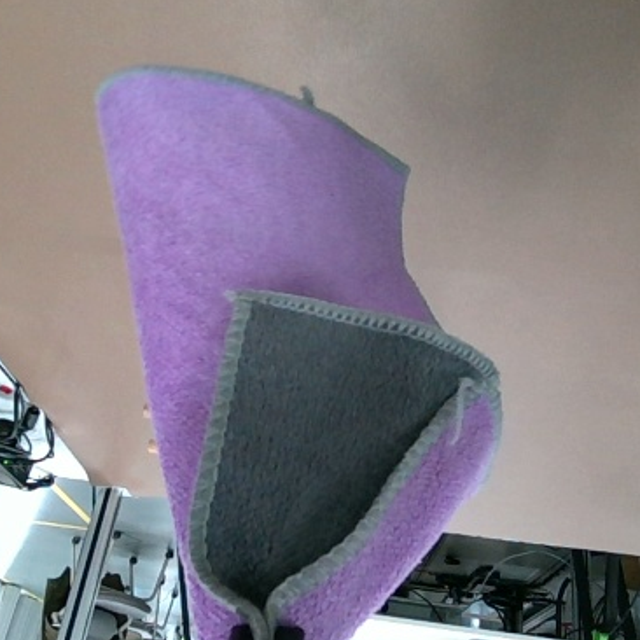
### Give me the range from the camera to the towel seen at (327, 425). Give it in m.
About 0.181m.

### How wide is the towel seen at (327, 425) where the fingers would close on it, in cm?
About 8.6cm.

